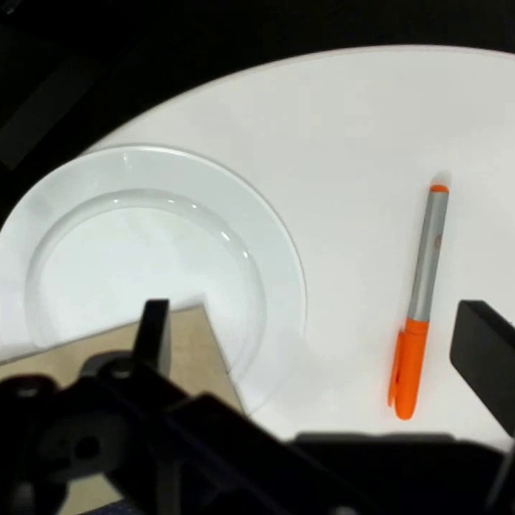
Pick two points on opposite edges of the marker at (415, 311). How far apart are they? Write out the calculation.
True span ≈ 13.0 cm
Edges: (399, 417), (436, 185)
Span in pixels = sqrt((436 - 399)^2 + (417 - 185)^2) = 235 px
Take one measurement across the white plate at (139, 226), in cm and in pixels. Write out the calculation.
True span ≈ 17.4 cm
Edges: (5, 224), (305, 305)
Span in pixels = sqrt((305 - 5)^2 + (305 - 224)^2) = 311 px
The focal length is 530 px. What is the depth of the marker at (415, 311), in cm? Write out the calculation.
Distance = focal length * true span / span in pixels = 530 * 13.0 / 235 = 29.3 cm
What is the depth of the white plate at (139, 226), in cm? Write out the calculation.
Distance = focal length * true span / span in pixels = 530 * 17.4 / 311 = 29.7 cm
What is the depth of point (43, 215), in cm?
29.1
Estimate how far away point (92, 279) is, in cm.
29.7
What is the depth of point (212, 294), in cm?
29.4
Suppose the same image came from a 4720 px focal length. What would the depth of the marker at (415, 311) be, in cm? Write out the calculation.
Distance = focal length * true span / span in pixels = 4720 * 13.0 / 235 = 261.1 cm
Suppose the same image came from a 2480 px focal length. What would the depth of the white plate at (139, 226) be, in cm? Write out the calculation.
Distance = focal length * true span / span in pixels = 2480 * 17.4 / 311 = 138.8 cm
